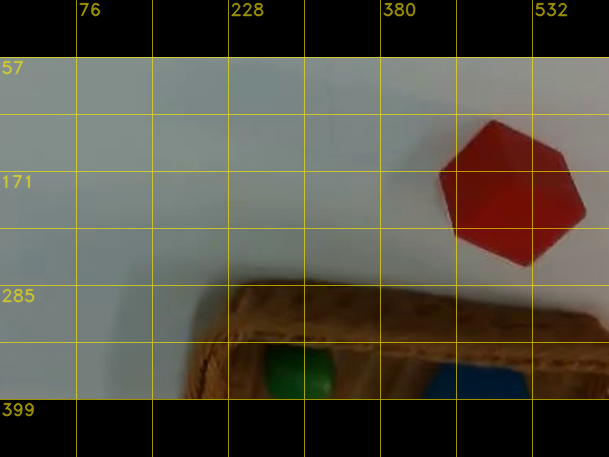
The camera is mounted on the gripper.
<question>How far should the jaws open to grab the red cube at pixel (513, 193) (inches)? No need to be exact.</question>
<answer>3 inches</answer>
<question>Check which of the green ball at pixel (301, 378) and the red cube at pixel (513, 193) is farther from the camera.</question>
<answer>The green ball</answer>
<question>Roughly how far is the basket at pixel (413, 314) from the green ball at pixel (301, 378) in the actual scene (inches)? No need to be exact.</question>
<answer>3 inches</answer>
